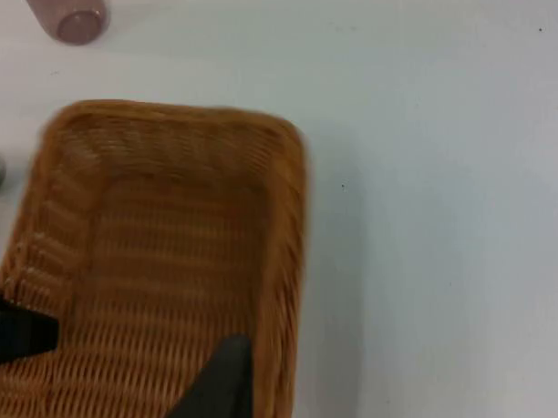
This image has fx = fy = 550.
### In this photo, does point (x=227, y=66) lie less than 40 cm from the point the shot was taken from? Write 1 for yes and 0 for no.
0

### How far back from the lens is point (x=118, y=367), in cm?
39.4 cm.

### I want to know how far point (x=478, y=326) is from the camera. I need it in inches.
16.0 in.

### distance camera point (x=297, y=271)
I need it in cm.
35.6 cm.

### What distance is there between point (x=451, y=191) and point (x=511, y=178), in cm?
5.1 cm.

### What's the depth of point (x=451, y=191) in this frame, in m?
0.461 m.

